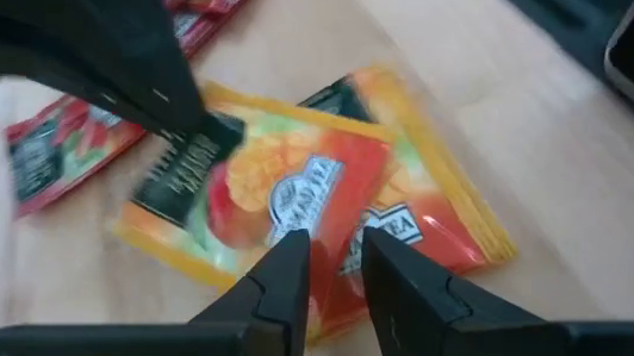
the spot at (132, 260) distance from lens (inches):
5.7
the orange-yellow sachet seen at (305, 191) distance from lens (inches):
4.7
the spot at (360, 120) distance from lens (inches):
5.0
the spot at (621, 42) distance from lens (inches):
4.3
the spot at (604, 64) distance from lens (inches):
4.7
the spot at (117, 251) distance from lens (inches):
5.8
